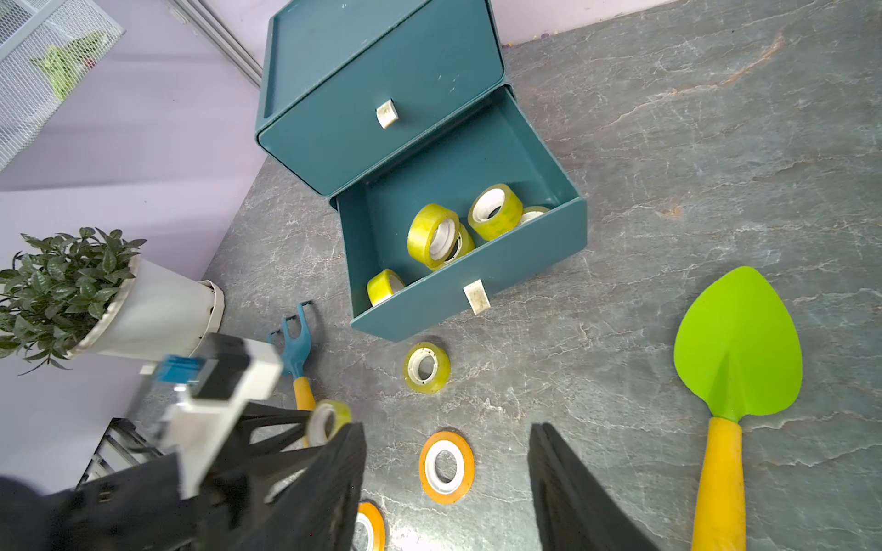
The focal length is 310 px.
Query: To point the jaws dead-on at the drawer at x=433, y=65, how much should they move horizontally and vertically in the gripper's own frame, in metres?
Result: 0.009 metres to the left, 0.111 metres up
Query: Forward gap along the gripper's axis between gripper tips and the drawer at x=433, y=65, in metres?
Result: 0.202 metres
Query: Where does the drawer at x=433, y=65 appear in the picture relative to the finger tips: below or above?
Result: above
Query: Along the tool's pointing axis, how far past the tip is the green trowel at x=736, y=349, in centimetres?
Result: 12.3 centimetres
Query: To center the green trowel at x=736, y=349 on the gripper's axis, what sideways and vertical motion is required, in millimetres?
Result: 221 millimetres to the right, 68 millimetres down
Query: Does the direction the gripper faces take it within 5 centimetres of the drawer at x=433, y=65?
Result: no
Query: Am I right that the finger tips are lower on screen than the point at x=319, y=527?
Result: no
